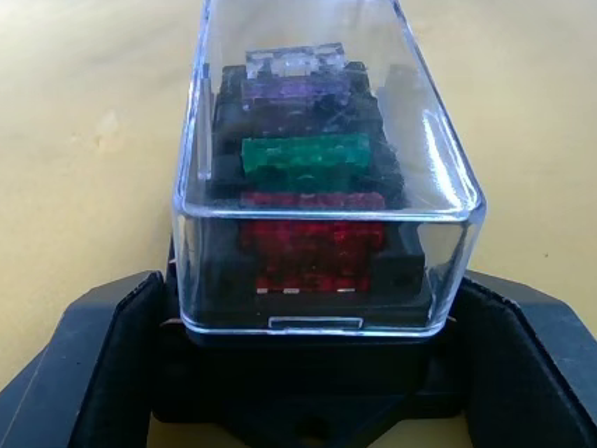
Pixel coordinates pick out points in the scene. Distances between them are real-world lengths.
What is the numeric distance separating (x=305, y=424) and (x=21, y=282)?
0.070 metres

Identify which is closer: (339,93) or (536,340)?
(536,340)

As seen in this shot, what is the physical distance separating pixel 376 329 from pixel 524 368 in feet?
0.064

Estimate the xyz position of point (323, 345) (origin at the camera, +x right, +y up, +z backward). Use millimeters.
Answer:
(4, -18, -82)

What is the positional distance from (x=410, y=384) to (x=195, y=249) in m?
0.039

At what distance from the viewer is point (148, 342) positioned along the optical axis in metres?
0.084

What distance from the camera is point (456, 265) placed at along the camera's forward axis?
0.077 m

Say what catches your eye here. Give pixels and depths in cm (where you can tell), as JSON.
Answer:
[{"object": "clear cover", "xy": [323, 160]}, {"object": "fuse box", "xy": [308, 315], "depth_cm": 7.9}]

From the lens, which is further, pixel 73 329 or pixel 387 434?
pixel 387 434

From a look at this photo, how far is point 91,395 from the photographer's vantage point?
0.060 meters

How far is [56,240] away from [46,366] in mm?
69

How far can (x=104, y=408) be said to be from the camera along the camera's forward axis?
0.205 ft

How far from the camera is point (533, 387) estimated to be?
0.228 feet

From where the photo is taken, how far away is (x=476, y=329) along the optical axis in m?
0.087

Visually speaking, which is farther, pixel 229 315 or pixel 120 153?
pixel 120 153

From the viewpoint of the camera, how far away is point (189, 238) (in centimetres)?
7.4

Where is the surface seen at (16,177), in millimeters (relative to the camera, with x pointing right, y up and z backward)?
(-75, 13, -144)

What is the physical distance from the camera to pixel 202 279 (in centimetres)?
7.6
